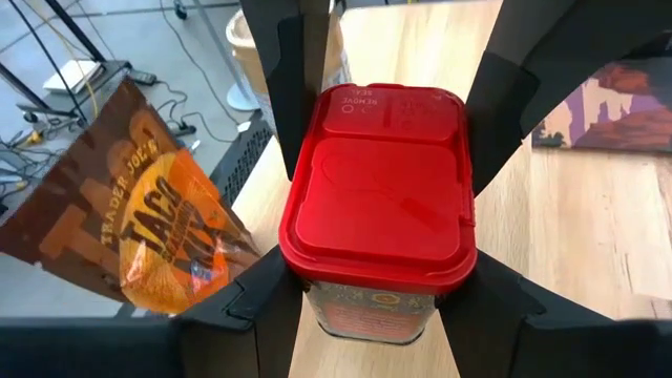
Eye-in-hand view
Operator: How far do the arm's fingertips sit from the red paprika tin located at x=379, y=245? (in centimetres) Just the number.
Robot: 3.6
